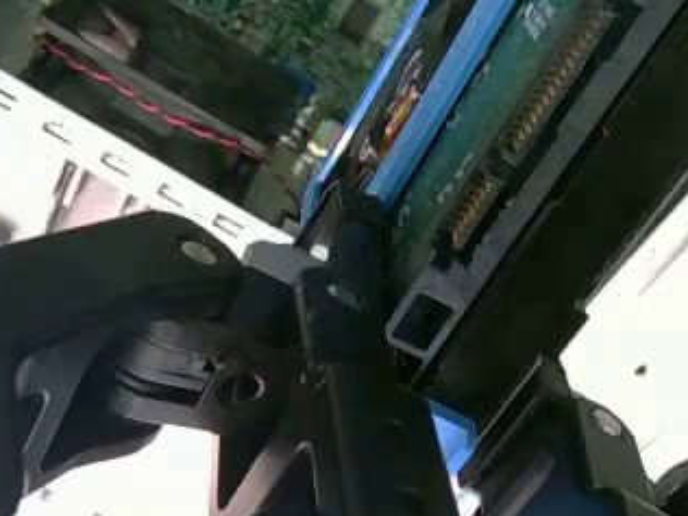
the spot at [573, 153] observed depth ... 119 millimeters
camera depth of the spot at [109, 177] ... 311 millimeters
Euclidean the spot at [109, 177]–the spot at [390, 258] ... 192 millimeters
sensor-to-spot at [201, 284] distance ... 104 millimeters
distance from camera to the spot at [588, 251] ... 125 millimeters
